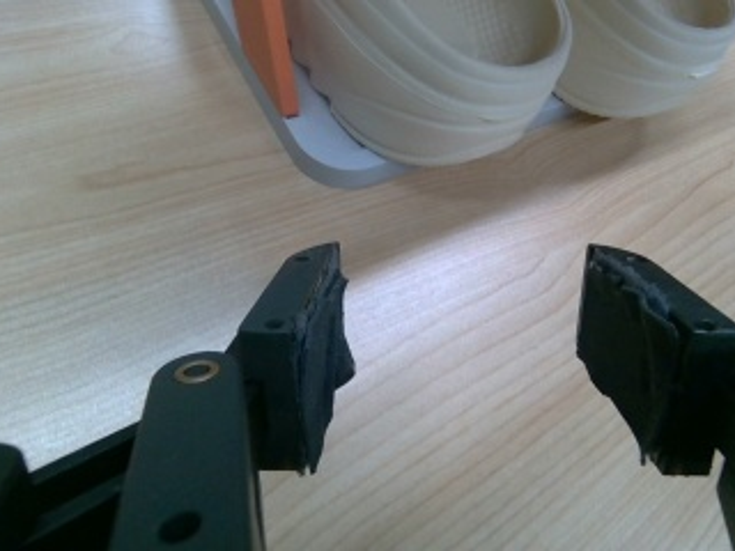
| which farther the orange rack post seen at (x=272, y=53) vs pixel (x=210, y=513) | orange rack post seen at (x=272, y=53) |
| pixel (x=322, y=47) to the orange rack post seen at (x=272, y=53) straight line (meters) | 0.02 |
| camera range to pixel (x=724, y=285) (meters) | 0.22 |
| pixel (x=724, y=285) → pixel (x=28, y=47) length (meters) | 0.31 |
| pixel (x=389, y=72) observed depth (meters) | 0.17 |
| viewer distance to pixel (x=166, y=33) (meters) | 0.21 |
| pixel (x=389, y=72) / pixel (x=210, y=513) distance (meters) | 0.15 |
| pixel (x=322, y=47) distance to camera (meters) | 0.18 |
